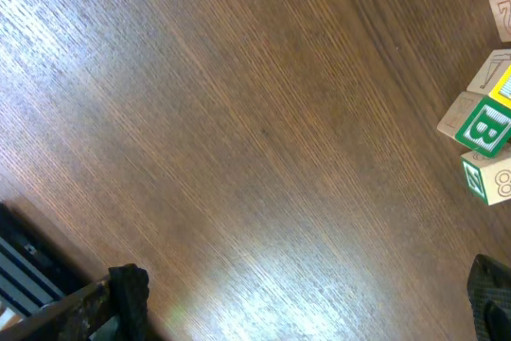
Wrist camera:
[request] Which side of the photo, bottom or top, should a crop start from so that the pale wooden block at [499, 175] disappears before the green block at [492, 123]?
[reply] Bottom
[request] To drag a selection box from the center of the green block at [492, 123] to the center of the pale wooden block at [499, 175] in top-origin pixel coordinates, would the y displacement be positive or negative?
[reply] Positive
[request] Which side border of the image, right or left, has more space between it and the green block at [492, 123]?
[reply] Left
